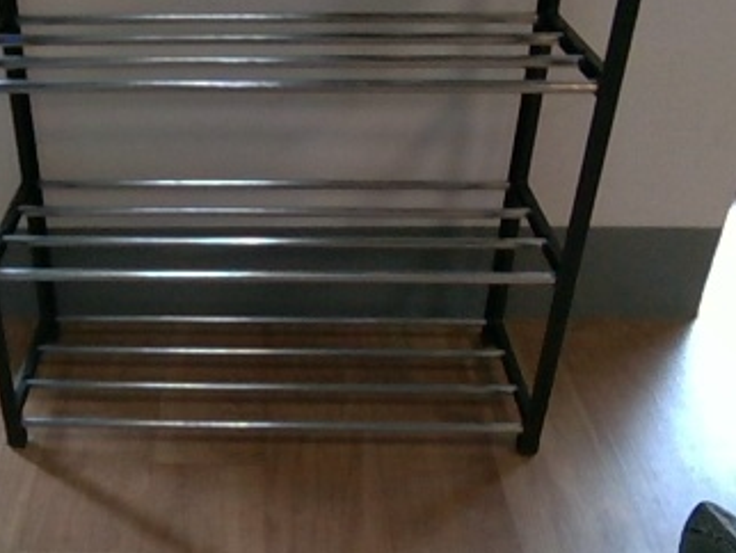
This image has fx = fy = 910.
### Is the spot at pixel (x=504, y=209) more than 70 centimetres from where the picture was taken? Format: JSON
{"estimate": true}

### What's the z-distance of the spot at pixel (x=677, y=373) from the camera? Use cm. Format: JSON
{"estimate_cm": 103.5}

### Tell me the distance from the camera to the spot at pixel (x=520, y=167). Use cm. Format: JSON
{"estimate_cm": 97.6}

